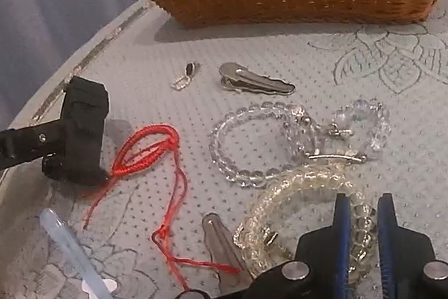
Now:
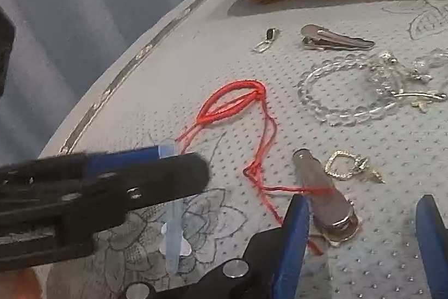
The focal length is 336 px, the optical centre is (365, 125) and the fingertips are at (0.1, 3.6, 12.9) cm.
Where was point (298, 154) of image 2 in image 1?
[207, 219]
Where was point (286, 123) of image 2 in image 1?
[197, 181]
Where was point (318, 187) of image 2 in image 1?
[225, 263]
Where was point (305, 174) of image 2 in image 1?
[214, 244]
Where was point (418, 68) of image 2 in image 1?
[337, 123]
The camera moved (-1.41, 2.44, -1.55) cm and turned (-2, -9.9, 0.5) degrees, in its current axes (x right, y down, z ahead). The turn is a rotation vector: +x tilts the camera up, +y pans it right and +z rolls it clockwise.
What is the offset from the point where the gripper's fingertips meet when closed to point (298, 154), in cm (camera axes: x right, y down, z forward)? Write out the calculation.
Match in image 1: (207, 219)
Lens distortion: too large to triangulate
Depth ≈ 16.4 cm
Right of the camera = (x - centre x) · depth / focal length = (298 - 365) · 16.4 / 336 = -3.3 cm
Down from the camera = (y - centre y) · depth / focal length = (154 - 125) · 16.4 / 336 = 1.4 cm
Offset = (right, down, depth) - fingertips = (-3.3, 1.4, 16.4) - (0.1, 3.6, 12.9) = (-3.4, -2.2, 3.5) cm
Is that point where the fingertips would close? no
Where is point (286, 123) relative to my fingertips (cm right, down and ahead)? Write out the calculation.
Match in image 1: (197, 181)
Lens distortion: too large to triangulate
Depth ≈ 18.4 cm
Right of the camera = (x - centre x) · depth / focal length = (286 - 365) · 18.4 / 336 = -4.3 cm
Down from the camera = (y - centre y) · depth / focal length = (123 - 125) · 18.4 / 336 = -0.1 cm
Offset = (right, down, depth) - fingertips = (-4.3, -0.1, 18.4) - (0.1, 3.6, 12.9) = (-4.4, -3.7, 5.5) cm
Is that point where the fingertips would close? no
